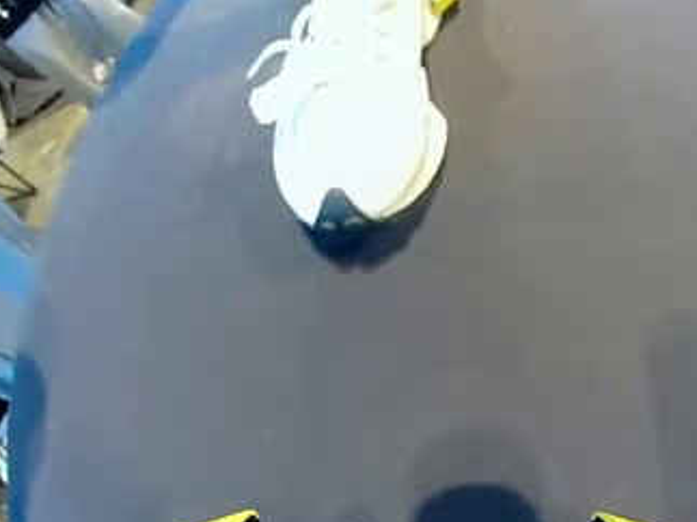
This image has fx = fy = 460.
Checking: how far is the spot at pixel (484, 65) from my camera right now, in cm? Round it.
about 33 centimetres

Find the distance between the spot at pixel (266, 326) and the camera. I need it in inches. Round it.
about 11 inches

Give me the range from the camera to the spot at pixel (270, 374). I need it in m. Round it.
about 0.26 metres

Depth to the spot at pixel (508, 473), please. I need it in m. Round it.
about 0.20 metres

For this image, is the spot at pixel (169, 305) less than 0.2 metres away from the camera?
no

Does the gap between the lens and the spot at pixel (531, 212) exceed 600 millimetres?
no

